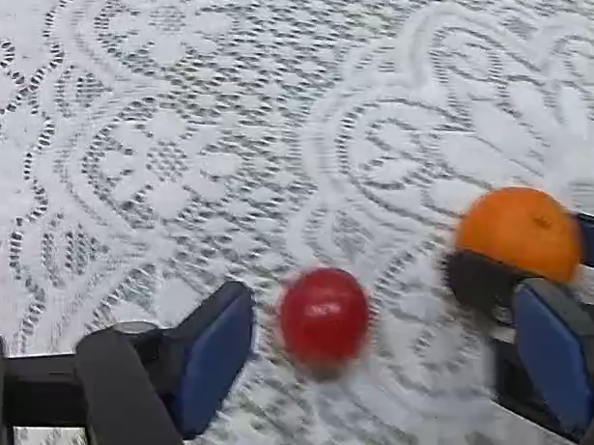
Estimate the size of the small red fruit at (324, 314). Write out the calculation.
Real size ~ 3.3 cm
Endpoints: (324, 267), (324, 370)
Size in pixels = 370 - 267 = 103 px
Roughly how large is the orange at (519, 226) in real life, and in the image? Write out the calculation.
Real size ~ 4.3 cm
Endpoints: (467, 209), (580, 247)
Size in pixels = sqrt((580 - 467)**2 + (247 - 209)**2) = 119 px
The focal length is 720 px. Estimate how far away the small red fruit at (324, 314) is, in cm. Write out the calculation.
Depth = focal length * real size / size in pixels = 720 * 3.3 / 103 = 23.1 cm
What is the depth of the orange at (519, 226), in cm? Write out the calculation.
Depth = focal length * real size / size in pixels = 720 * 4.3 / 119 = 26.0 cm
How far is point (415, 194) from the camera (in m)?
0.286
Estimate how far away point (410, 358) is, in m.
0.240
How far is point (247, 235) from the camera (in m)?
0.253
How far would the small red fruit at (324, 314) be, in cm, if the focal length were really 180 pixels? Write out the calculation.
Depth = focal length * real size / size in pixels = 180 * 3.3 / 103 = 5.8 cm
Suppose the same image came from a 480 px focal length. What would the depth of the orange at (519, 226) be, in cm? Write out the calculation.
Depth = focal length * real size / size in pixels = 480 * 4.3 / 119 = 17.3 cm
